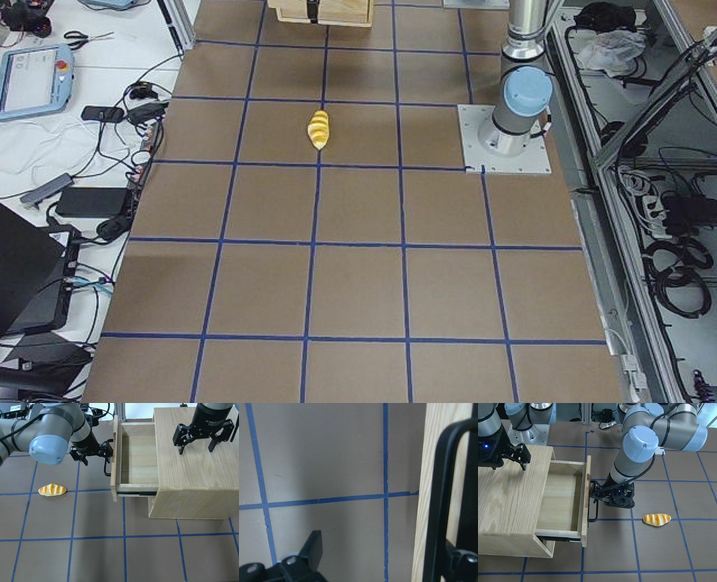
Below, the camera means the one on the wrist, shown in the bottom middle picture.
Based on the hand-eye camera, up or down to aim at the bar located at [438, 496]? Answer: Up.
So how far away from us is the bar located at [438, 496] in this picture? No need to be exact. Answer: 4 inches.
Looking at the gripper, is the bar located at [438, 496] off to its left or its right? Answer: Right.
